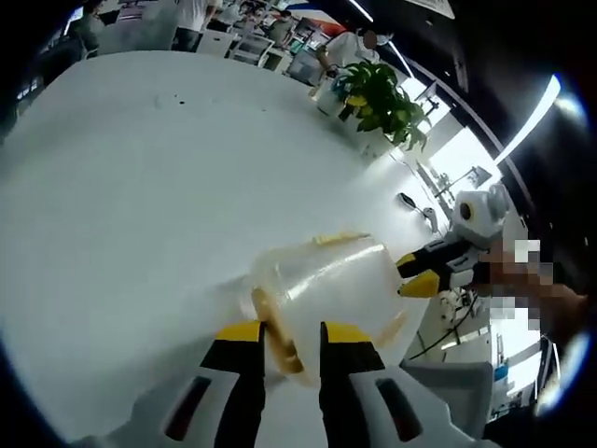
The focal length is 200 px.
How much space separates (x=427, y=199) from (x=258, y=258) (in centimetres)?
122.7

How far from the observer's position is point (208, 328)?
0.479 ft

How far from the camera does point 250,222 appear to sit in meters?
0.233

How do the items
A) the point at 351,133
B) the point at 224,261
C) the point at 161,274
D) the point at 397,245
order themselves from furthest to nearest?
the point at 351,133 → the point at 397,245 → the point at 224,261 → the point at 161,274

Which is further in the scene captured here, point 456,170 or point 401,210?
point 456,170

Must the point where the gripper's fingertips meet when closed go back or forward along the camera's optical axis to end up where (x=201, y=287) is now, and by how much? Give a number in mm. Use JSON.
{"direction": "forward", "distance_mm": 39}

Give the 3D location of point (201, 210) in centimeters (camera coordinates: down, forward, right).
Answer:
(-2.3, 20.3, -10.7)

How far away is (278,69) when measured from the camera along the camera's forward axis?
2236mm

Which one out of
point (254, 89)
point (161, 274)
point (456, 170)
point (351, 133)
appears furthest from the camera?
point (456, 170)

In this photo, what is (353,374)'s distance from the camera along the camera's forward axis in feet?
0.184

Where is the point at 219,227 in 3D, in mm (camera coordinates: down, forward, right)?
(-4, 206, -84)

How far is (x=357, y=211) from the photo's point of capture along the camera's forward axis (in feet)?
1.289

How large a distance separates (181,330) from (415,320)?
39.9cm

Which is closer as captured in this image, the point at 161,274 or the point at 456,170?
the point at 161,274

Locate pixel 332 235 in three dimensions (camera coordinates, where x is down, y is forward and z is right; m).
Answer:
(0.007, 0.304, 0.056)

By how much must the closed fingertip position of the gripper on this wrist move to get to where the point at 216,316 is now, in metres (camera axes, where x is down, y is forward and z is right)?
(0.027, 0.032, -0.069)

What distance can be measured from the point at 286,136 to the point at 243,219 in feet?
0.864

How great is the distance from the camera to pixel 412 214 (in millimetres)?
636

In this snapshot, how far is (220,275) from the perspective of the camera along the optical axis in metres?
0.179

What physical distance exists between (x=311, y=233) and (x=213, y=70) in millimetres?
620

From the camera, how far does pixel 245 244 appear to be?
0.214 metres

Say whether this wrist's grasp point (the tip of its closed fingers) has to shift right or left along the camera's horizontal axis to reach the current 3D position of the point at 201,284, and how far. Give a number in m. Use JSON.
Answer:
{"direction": "left", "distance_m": 0.086}

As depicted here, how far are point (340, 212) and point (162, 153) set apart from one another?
307 millimetres

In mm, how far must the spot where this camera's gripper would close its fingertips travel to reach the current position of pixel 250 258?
99

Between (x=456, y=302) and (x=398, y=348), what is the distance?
4.026 m

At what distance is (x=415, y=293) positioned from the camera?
0.181m
